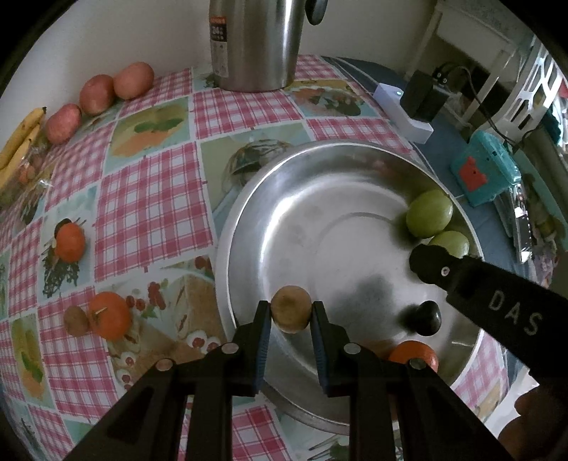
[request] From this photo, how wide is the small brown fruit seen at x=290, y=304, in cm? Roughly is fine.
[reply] about 2 cm
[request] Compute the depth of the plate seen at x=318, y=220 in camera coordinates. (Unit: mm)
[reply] about 176 mm
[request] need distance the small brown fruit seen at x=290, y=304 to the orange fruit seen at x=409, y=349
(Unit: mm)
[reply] about 92 mm
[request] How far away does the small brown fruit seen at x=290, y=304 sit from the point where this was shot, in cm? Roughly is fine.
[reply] about 11 cm
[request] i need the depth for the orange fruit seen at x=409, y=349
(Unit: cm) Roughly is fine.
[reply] about 12 cm
